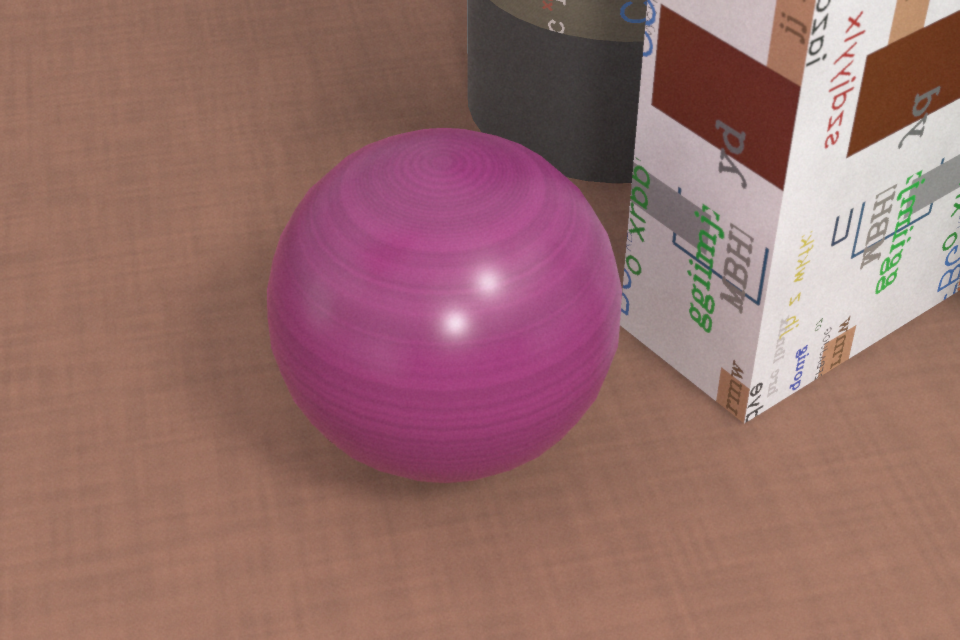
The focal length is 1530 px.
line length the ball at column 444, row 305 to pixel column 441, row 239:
11 millimeters
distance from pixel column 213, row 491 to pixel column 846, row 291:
132 millimeters
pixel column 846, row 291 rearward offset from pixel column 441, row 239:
51 millimeters
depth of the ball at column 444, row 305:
255 millimeters
